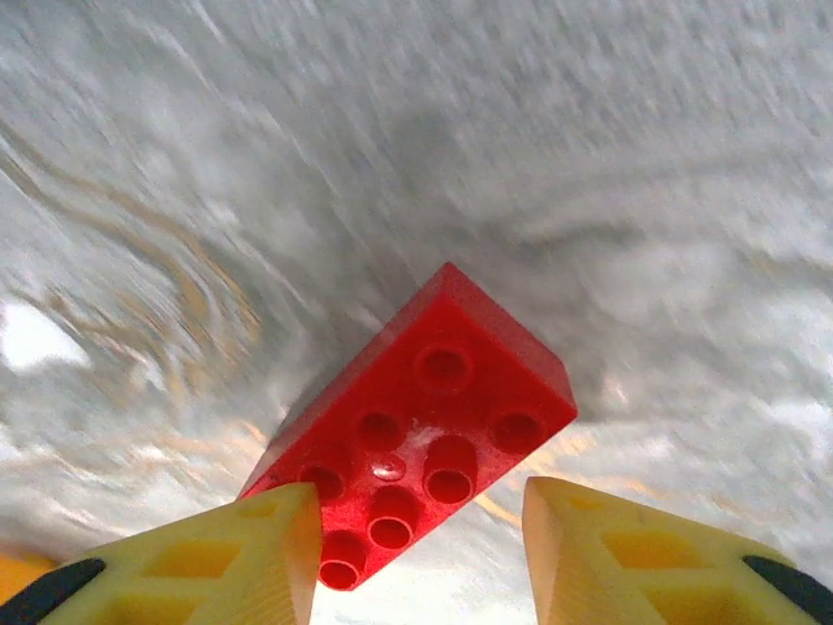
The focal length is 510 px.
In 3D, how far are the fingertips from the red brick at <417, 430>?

Close to 15 millimeters.

